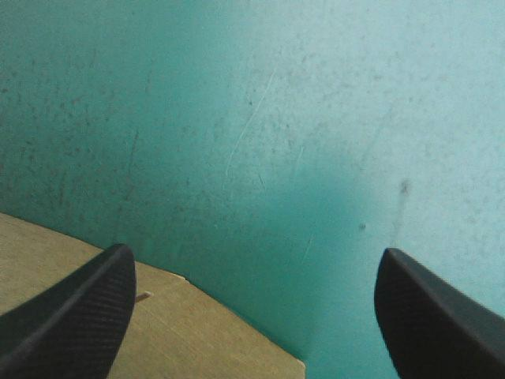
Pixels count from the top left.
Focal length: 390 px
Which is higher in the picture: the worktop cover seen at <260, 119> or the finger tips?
The worktop cover seen at <260, 119>

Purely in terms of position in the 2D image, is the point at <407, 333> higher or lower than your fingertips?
Lower

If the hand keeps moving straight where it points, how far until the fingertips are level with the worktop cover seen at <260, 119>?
0.166 m

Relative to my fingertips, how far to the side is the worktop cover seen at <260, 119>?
Right by 0.005 m

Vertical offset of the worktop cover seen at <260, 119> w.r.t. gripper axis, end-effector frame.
Up by 0.010 m

